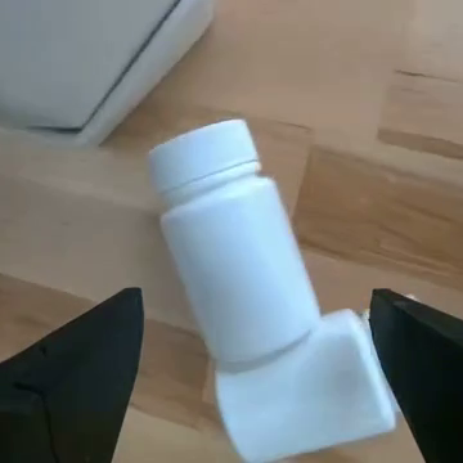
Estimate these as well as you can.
est. distance the white cap at <214, 148> to the bottle at <302, 392>: 7.9 centimetres
the white cap at <214, 148> measured length: 3.3 centimetres
the white cap at <214, 148> real width: 1.4 centimetres
